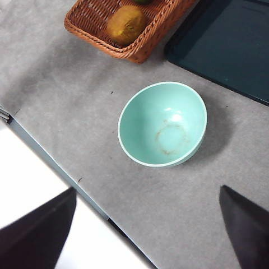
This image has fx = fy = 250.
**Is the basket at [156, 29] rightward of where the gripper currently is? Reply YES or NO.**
YES

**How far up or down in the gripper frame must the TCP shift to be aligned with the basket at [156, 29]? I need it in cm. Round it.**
8 cm up

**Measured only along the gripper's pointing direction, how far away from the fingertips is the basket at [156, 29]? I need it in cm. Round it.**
31 cm

